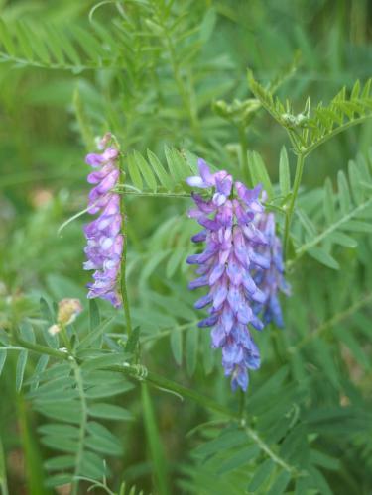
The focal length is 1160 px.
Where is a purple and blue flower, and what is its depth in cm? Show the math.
Position in the image: (105, 226)
Opposite edges: (105, 137), (115, 307)
Span in pixels = sqrt((115 - 105)**2 + (307 - 137)**2) = 170 px
Actual span ~ 5.0 cm
Distance = focal length * actual span / span in pixels = 1160 * 5.0 / 170 = 34.1 cm
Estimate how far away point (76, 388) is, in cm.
33.7
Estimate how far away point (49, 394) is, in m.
0.33
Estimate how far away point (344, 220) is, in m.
0.41
